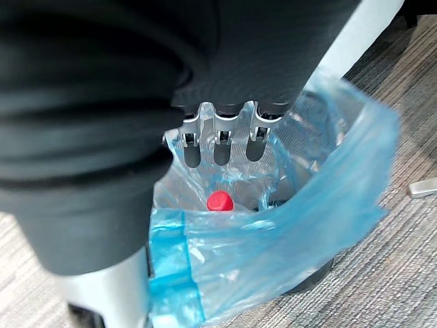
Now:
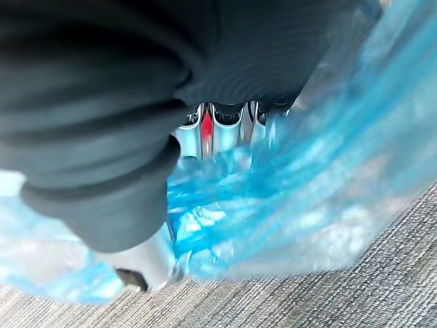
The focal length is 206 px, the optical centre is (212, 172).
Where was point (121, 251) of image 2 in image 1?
on the gripper
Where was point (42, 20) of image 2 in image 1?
on the gripper
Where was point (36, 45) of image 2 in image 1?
on the gripper
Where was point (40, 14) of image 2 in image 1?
on the gripper
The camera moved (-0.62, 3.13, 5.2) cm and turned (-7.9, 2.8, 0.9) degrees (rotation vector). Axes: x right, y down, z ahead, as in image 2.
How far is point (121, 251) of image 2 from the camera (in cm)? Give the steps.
Same point in image 1: it moves with the camera, so can't triangulate
Estimated depth ≈ 9.7 cm
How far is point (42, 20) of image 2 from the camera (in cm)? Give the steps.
Same point in image 1: it moves with the camera, so can't triangulate
Estimated depth ≈ 3.6 cm
